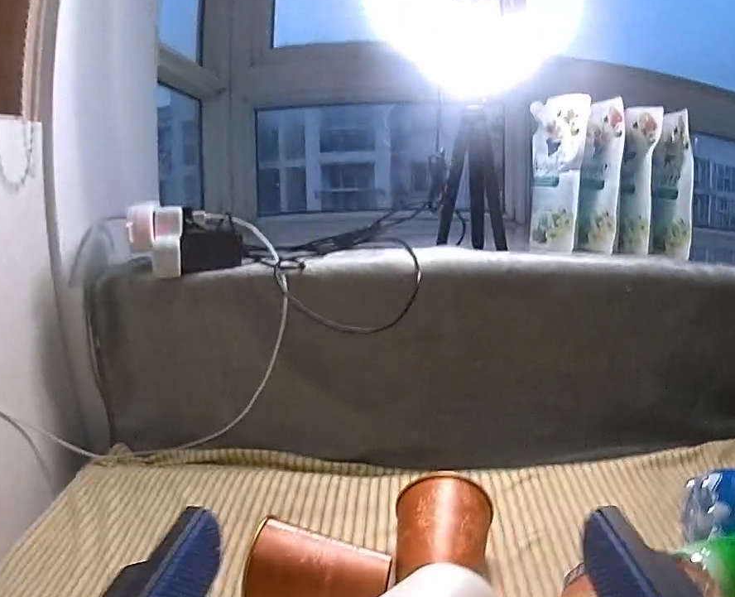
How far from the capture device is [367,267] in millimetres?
498

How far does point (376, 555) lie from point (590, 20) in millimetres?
1402

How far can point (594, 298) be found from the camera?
1.620ft

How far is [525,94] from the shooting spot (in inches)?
46.95

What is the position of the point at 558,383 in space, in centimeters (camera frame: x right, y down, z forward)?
(20.1, 8.7, 50.7)

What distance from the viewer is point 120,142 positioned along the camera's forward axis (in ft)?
2.144

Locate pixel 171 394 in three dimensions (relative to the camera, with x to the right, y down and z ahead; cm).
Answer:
(-21.5, 9.9, 52.1)

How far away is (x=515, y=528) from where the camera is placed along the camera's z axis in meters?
0.368

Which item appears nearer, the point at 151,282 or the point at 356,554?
the point at 356,554

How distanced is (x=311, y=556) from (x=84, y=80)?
60.8 cm

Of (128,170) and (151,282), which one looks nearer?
(151,282)

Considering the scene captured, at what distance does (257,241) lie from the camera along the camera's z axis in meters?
0.538

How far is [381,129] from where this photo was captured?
1243 mm

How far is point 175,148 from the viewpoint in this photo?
1.080 meters

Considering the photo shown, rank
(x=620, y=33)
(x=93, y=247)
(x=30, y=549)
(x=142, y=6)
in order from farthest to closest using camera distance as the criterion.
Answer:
(x=620, y=33) > (x=142, y=6) > (x=93, y=247) > (x=30, y=549)

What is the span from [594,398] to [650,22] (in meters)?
1.234

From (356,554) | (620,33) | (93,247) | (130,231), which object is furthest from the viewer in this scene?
(620,33)

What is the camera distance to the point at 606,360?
0.502 m

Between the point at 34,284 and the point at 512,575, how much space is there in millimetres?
545

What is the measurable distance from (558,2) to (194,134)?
3.260ft

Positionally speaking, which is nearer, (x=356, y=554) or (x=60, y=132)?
(x=356, y=554)

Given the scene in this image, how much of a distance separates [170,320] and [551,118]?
0.561m

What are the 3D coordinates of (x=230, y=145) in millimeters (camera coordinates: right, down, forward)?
(-337, -383, 1192)
